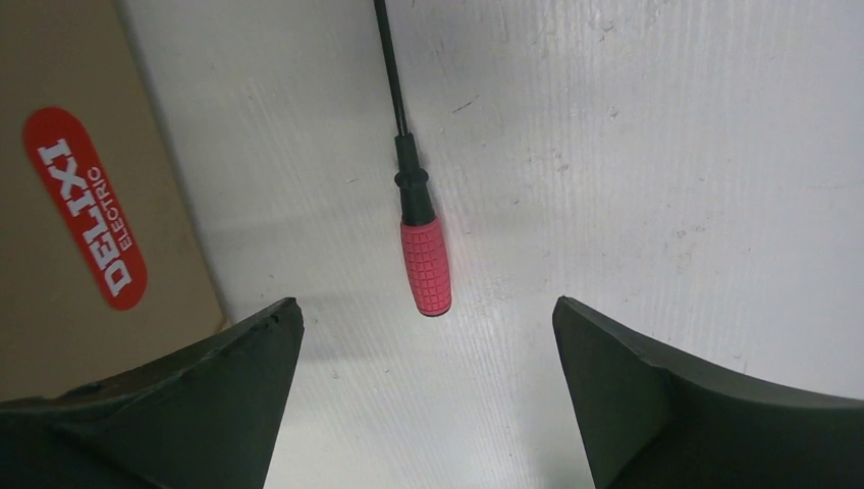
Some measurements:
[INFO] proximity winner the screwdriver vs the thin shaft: thin shaft
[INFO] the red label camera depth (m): 0.14
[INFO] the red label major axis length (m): 0.08
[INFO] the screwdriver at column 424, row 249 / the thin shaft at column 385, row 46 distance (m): 0.09
